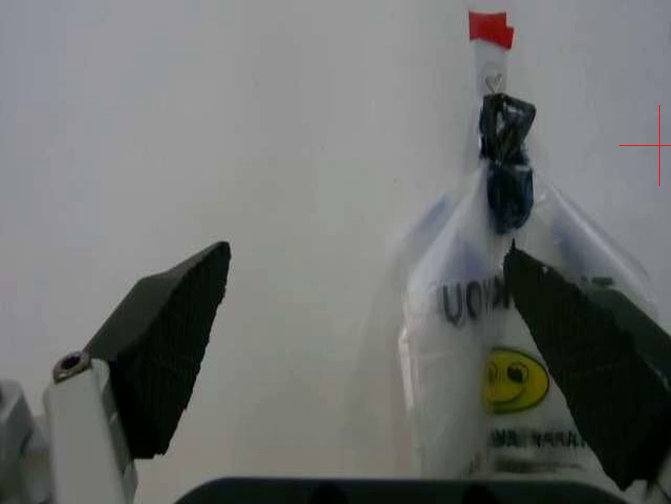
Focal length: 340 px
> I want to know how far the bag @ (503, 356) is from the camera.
about 42.8 cm
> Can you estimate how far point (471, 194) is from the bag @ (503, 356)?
about 16.3 cm
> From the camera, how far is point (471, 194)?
about 39.4 cm
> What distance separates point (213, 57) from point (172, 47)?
about 4.3 cm
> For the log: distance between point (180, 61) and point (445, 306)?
about 34.7 cm
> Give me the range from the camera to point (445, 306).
about 36.2 cm
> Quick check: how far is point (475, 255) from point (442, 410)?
about 13.6 cm
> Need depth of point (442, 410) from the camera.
about 35.3 cm
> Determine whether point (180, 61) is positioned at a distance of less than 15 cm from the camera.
no
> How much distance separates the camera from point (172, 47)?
about 36.5 cm
